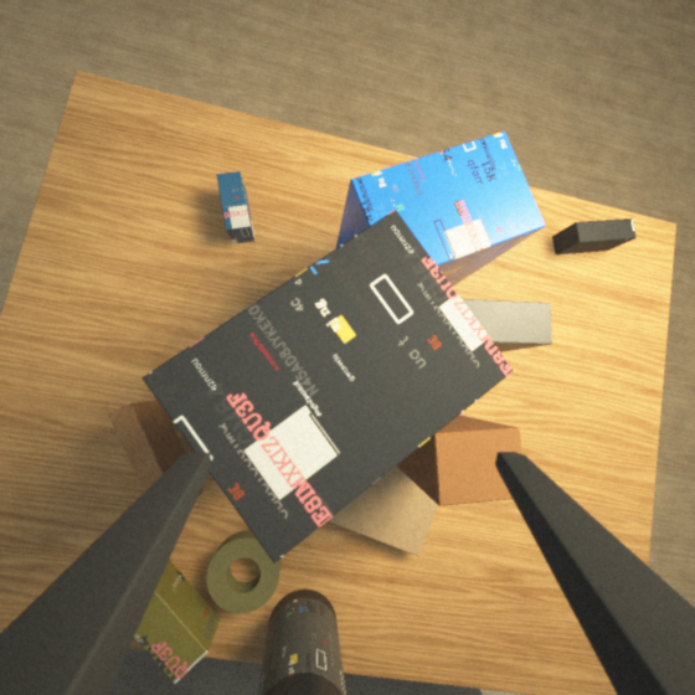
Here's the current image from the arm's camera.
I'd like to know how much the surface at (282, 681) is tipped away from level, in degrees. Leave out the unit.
90
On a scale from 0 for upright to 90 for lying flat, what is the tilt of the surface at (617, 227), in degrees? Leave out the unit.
90
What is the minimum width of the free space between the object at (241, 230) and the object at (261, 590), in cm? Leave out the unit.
30
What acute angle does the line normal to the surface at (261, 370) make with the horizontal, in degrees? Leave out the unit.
90
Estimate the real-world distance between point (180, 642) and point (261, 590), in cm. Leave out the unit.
7
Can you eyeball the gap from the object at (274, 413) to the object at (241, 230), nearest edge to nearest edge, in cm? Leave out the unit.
12
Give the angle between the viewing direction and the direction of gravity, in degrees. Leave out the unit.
9
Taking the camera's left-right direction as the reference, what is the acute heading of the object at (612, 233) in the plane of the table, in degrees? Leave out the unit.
7
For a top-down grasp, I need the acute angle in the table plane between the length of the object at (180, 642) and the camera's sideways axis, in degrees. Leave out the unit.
49
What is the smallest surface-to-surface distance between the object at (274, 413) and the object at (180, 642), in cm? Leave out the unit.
15
